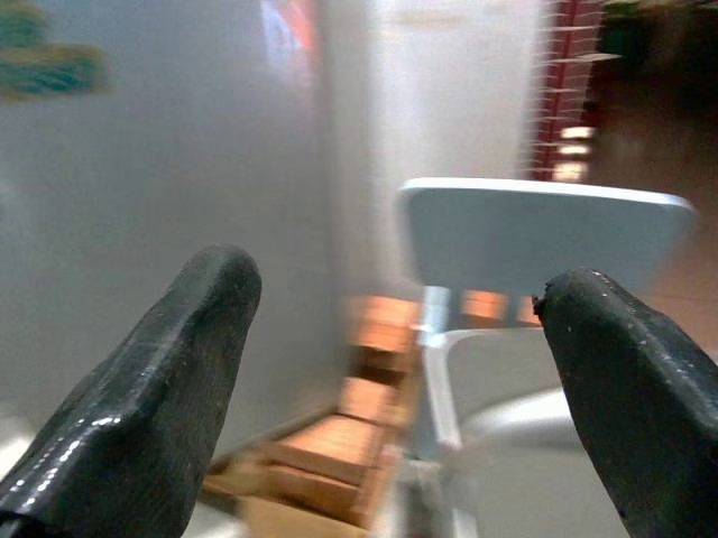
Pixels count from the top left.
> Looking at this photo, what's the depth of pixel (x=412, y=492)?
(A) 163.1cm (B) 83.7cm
B
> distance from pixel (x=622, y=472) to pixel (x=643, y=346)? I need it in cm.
2.3cm
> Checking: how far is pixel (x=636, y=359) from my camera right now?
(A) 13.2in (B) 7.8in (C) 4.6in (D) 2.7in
D
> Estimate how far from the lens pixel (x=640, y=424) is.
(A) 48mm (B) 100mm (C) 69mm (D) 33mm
C
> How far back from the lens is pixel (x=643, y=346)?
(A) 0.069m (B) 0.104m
A
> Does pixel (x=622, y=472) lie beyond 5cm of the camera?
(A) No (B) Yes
B
